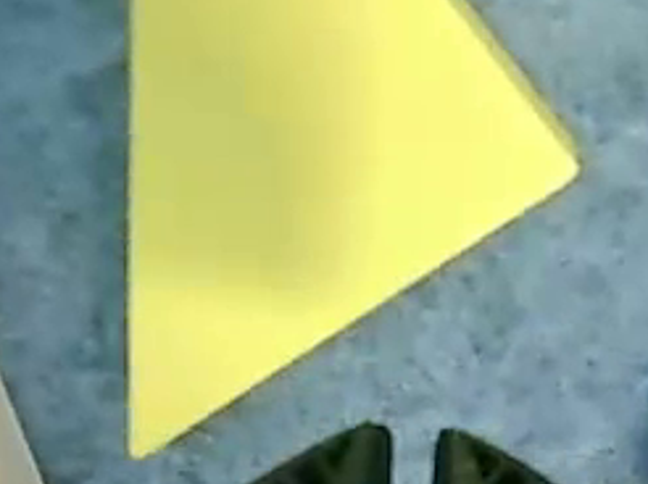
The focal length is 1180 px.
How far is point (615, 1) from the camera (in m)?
0.130
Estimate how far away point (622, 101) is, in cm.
13.6
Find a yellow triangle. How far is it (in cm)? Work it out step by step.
Location: (338, 127)
Edge pixels: (133, 32), (488, 32)
Size in the image = 488 - 133 = 355 px
Actual size ~ 3.7 cm
Distance from the camera = focal length * actual size / size in the image = 1180 * 3.7 / 355 = 12.3 cm
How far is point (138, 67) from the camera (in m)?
0.124
